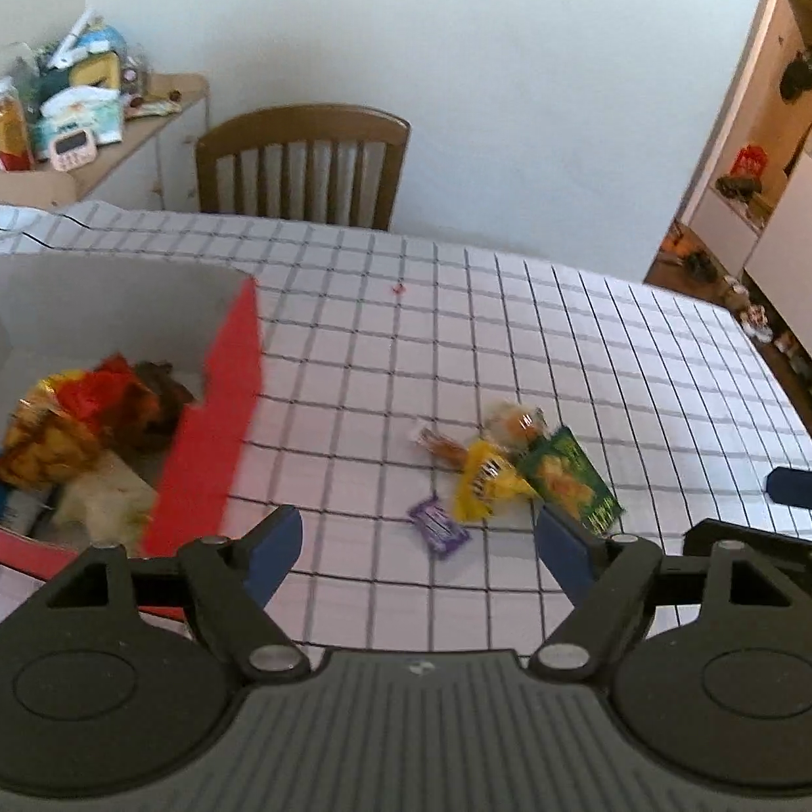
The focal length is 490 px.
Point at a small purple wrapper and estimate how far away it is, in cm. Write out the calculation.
Location: (439, 527)
Edge pixels: (423, 500), (455, 551)
Size in the image = sqrt((455 - 423)**2 + (551 - 500)**2) = 60 px
Real size ~ 4.2 cm
Distance = focal length * real size / size in the image = 490 * 4.2 / 60 = 34.3 cm
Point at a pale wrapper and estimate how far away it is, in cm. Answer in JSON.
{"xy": [104, 504], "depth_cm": 25.1}
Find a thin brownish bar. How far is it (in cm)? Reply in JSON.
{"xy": [442, 445], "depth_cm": 36.6}
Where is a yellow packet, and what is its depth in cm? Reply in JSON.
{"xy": [485, 481], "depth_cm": 32.7}
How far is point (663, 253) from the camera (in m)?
2.437
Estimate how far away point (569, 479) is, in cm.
33.3
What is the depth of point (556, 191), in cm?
117.1
